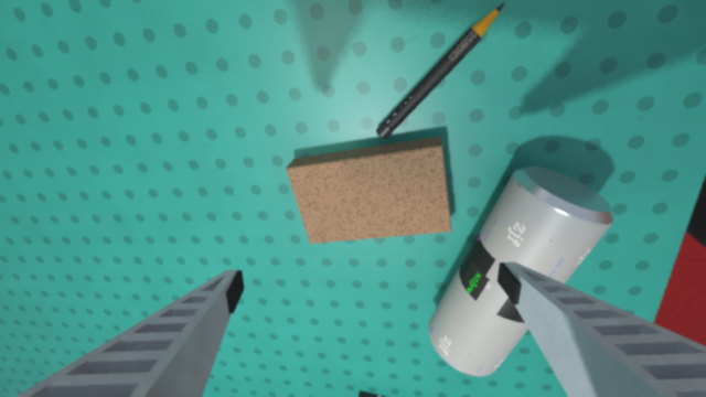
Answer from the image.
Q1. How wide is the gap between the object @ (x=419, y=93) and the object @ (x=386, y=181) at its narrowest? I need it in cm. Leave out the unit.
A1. 0.5

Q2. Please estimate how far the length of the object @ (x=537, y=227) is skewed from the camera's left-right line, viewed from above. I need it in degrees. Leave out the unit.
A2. 74

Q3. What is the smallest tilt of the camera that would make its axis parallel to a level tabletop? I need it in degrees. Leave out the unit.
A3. 60

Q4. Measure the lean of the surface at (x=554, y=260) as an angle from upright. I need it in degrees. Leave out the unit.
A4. 86

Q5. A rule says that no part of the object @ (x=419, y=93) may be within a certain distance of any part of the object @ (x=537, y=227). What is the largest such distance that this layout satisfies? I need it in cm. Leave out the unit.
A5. 6.4

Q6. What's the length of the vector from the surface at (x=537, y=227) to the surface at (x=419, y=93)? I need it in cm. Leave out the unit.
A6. 9.4

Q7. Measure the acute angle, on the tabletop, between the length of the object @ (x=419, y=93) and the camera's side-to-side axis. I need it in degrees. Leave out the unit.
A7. 50

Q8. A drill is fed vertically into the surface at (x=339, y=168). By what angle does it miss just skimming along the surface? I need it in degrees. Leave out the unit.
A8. 89

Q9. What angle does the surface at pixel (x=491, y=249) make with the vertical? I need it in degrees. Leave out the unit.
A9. 29

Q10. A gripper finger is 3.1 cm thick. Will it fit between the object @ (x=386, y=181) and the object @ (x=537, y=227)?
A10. nope

